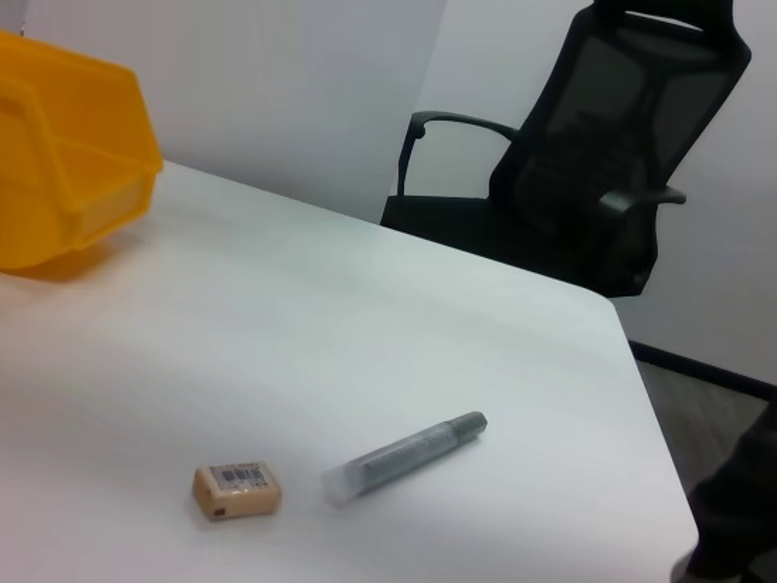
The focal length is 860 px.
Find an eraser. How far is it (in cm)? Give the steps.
Location: (240, 490)
Opposite edges: (193, 496), (278, 485)
Apparent size = √((278 - 193)² + (496 - 485)²) = 86 px
True size ≈ 3.5 cm
Depth = focal length × true size / apparent size = 860 × 3.5 / 86 = 35.0 cm
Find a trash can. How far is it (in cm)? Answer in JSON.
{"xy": [40, 172], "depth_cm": 49.0}
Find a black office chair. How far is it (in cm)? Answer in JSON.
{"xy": [593, 158], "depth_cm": 218.7}
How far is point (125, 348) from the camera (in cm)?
47.5
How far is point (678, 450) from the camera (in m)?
2.42
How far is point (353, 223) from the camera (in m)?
0.82
